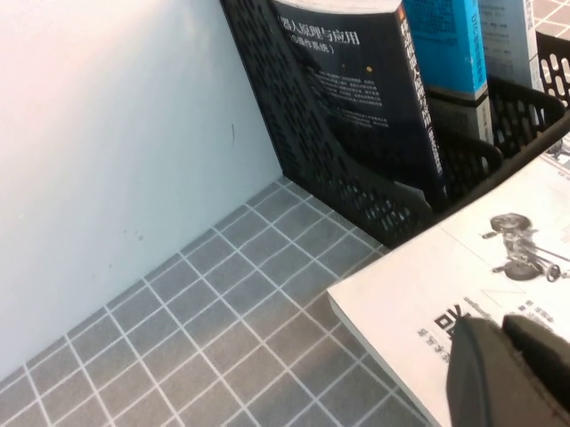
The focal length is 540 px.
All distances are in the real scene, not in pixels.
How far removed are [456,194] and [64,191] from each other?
37.7 cm

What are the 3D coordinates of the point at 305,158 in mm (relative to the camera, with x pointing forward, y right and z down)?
(590, 26, -68)

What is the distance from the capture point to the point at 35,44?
0.444 meters

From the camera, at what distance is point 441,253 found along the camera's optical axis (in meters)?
0.423

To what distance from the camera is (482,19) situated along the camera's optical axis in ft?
1.654

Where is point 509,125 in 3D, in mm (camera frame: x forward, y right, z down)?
(548, 231, -96)

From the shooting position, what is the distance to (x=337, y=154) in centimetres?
52.0

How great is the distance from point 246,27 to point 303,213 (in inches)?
8.78

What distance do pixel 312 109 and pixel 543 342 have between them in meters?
0.427

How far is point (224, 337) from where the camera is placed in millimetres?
533

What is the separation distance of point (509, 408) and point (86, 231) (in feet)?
1.733

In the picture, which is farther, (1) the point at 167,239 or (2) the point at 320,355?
(1) the point at 167,239

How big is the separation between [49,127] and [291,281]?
27.3 cm

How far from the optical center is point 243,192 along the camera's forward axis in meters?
0.659

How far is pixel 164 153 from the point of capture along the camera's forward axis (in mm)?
566

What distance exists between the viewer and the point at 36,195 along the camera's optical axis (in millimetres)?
501

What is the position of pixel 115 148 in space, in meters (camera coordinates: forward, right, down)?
(0.529, -0.163, -0.071)

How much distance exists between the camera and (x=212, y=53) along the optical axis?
549 mm

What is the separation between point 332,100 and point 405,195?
10.7cm
